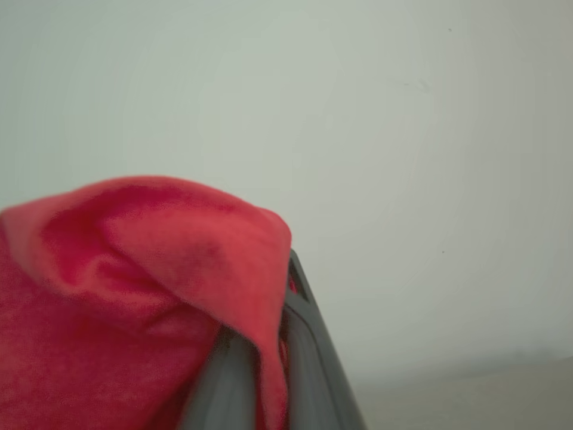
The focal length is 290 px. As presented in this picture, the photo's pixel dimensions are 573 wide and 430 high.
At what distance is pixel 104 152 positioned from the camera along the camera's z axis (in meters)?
0.379

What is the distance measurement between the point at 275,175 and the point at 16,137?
33.6 cm

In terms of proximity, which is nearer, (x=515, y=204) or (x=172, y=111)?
(x=172, y=111)

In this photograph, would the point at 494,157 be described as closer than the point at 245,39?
No

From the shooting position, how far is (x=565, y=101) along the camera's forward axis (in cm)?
56.9

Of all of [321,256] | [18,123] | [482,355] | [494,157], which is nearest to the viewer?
[18,123]

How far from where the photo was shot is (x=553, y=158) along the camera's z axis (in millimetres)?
600

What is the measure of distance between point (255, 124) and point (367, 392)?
1.791ft

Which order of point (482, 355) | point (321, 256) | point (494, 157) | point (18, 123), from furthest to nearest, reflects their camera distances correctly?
point (482, 355), point (494, 157), point (321, 256), point (18, 123)

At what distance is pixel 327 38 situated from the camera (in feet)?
1.439

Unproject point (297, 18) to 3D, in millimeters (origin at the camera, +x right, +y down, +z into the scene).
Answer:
(14, -275, 422)

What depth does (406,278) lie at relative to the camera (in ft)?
1.783

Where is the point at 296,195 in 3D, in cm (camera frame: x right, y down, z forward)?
(1.4, -3.0, 46.1)

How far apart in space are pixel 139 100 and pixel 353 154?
317 mm

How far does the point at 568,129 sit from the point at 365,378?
2.143 feet

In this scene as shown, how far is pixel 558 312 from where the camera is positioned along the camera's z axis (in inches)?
26.98

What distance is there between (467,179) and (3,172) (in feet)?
2.359

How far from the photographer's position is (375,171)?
493mm

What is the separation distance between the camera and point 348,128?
46.9 cm

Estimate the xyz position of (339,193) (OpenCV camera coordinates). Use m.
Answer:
(0.085, -0.035, 0.481)

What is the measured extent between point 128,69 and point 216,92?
4.47 inches

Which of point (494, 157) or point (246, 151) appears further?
point (494, 157)

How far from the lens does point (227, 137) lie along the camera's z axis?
1.380ft
